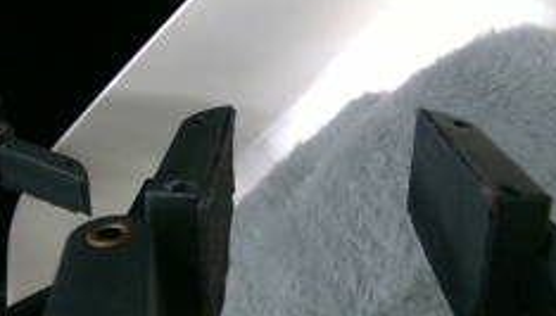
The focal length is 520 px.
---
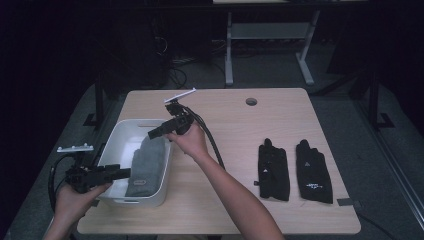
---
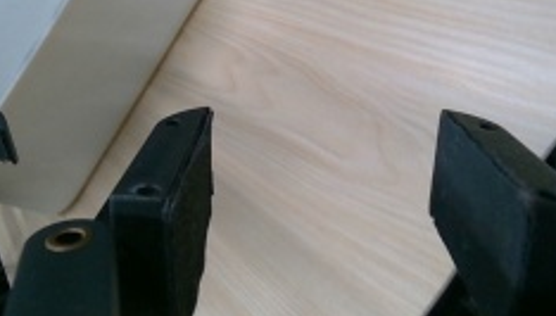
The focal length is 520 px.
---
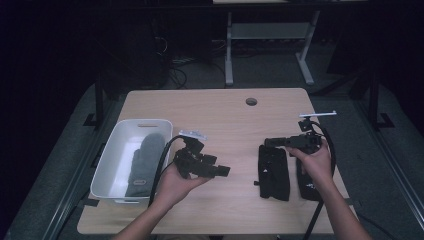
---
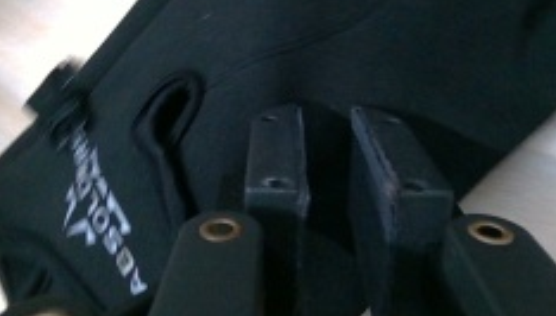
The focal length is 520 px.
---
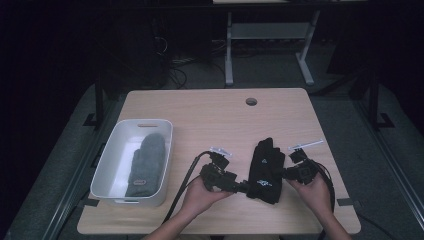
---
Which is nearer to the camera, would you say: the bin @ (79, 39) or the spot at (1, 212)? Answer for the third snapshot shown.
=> bin @ (79, 39)
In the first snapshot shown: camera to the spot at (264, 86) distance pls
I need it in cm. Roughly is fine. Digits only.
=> 29
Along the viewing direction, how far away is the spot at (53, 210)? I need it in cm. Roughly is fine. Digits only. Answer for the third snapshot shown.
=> 42
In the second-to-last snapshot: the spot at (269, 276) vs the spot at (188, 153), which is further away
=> spot at (188, 153)
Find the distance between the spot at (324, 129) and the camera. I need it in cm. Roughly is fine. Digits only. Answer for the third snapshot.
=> 28
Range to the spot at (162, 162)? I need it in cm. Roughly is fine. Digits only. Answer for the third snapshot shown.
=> 8
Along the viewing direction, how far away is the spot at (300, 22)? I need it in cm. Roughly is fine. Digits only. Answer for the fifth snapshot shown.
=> 10
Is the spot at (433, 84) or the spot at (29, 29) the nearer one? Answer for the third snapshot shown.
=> spot at (433, 84)
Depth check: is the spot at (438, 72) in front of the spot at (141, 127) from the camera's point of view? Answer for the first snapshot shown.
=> Yep
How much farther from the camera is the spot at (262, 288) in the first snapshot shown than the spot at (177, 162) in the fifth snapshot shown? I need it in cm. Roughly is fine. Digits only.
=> 10
